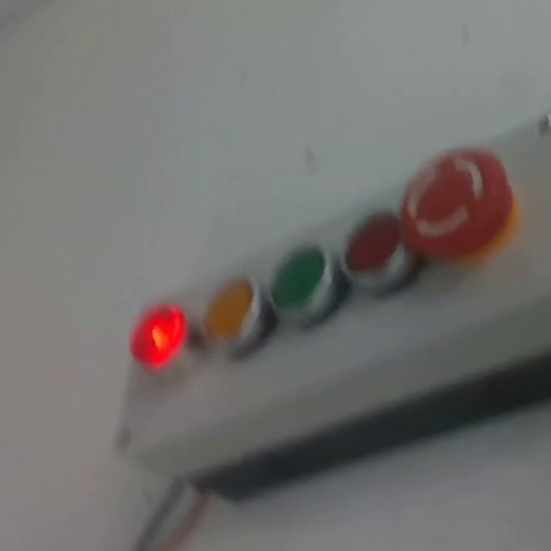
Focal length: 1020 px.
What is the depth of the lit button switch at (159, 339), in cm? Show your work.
Physical span: about 2.5 cm
Opposite edges: (159, 305), (159, 370)
Apparent span = 370 - 305 = 65 px
Depth = focal length * physical span / apparent span = 1020 * 2.5 / 65 = 39.2 cm
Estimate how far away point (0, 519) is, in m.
0.546
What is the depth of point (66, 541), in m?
0.493
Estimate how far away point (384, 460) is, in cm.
38.9
